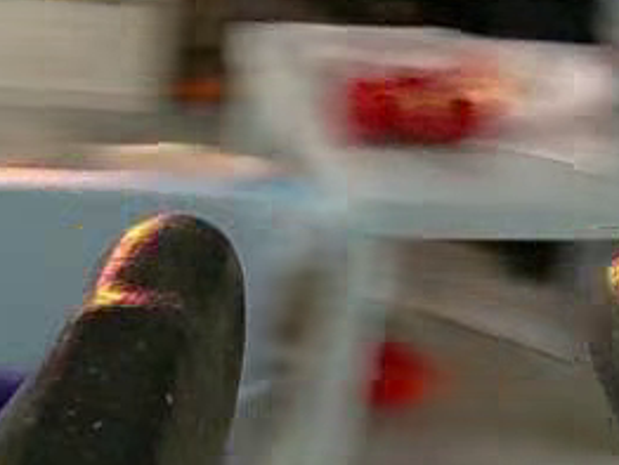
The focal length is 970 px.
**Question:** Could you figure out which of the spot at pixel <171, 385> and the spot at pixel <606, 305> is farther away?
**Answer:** The spot at pixel <606, 305> is the farther one.

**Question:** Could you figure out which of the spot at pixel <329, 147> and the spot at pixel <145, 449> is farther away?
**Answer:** The spot at pixel <329, 147> is the farther one.

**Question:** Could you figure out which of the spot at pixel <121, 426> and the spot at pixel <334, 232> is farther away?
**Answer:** The spot at pixel <334, 232> is the farther one.

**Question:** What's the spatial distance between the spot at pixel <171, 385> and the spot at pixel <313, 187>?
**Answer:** Straight line: 0.948 m.

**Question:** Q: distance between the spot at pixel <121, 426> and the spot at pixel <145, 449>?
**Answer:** About 0.002 m, straight-line.

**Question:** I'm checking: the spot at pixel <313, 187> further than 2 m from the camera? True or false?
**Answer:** False.

